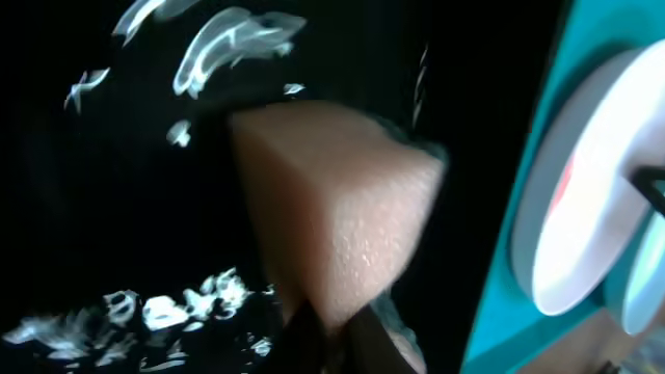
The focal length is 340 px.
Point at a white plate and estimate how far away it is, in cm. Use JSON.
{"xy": [583, 206], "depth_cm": 24.7}
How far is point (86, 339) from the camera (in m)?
0.091
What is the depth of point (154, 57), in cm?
7.6
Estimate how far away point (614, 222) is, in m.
0.279
